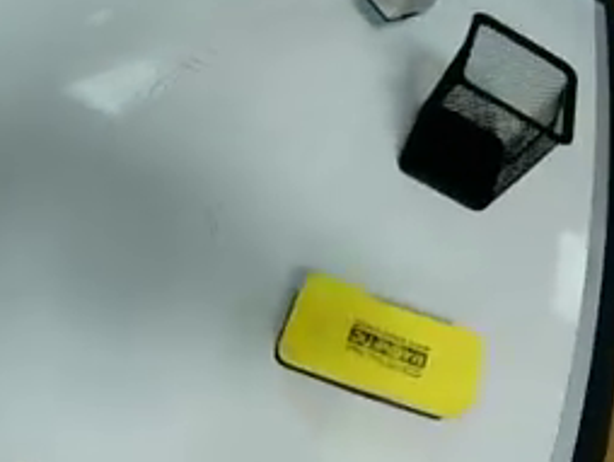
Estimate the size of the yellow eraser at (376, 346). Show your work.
Actual size ≈ 11.1 cm
Opposite edges: (290, 314), (476, 384)
Apparent size = √((476 − 290)² + (384 − 314)²) = 199 px
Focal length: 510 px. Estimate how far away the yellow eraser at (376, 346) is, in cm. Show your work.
Depth = focal length × actual size / apparent size = 510 × 11.1 / 199 = 28.4 cm
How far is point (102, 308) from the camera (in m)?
0.260
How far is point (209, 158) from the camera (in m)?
0.310
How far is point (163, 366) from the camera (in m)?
0.257
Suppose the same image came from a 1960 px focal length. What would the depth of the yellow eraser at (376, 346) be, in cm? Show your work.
Depth = focal length × actual size / apparent size = 1960 × 11.1 / 199 = 109.3 cm
